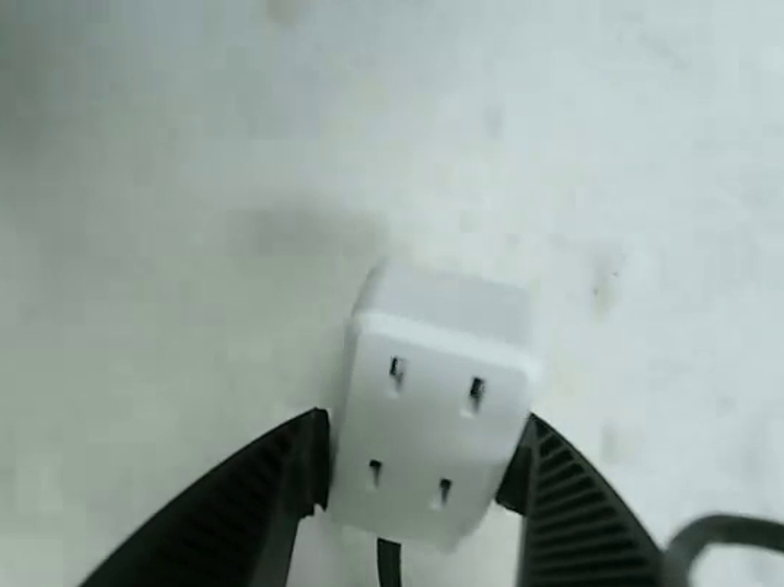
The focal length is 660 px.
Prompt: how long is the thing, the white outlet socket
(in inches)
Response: I'd say 2.1 inches.

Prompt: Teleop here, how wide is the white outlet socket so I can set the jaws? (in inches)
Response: Around 1.3 inches, I'd say.

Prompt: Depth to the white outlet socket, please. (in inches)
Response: Looks like 4.6 inches.

